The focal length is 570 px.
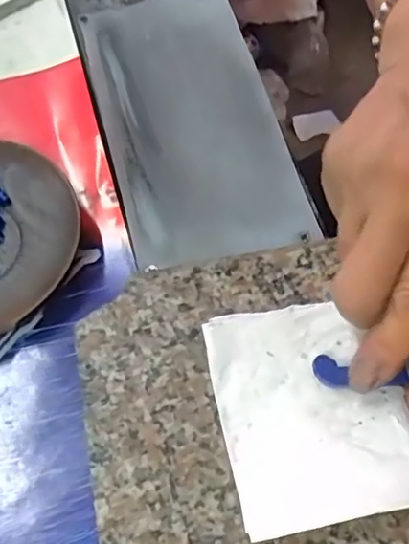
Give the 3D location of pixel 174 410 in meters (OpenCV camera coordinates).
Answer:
(-0.012, 0.058, 0.234)

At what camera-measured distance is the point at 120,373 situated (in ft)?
0.797

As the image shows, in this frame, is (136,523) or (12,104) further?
(12,104)

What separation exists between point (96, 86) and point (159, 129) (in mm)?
51

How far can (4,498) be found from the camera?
241mm

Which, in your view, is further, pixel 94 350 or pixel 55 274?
pixel 55 274

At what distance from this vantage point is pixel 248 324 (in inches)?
9.57

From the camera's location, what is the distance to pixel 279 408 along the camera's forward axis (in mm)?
228

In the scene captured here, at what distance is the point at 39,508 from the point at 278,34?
1291 mm

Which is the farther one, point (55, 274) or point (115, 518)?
point (55, 274)

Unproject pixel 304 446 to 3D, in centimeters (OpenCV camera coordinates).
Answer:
(3.9, 6.9, 21.9)

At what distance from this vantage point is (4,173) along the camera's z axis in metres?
0.318

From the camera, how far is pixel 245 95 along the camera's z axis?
0.342 metres

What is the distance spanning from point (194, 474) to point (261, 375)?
49mm

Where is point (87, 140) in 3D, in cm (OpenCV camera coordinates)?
(-6.5, -7.2, 33.6)

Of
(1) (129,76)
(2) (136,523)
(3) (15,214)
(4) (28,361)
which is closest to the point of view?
(2) (136,523)

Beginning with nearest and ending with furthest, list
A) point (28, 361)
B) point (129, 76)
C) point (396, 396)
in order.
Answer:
point (396, 396) → point (28, 361) → point (129, 76)

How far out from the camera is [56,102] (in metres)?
0.352

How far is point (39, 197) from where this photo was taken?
0.311 m

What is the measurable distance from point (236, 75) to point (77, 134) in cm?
9.7

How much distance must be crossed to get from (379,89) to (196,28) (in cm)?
16.2

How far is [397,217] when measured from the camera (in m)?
0.207

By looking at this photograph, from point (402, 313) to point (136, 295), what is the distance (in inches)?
4.54
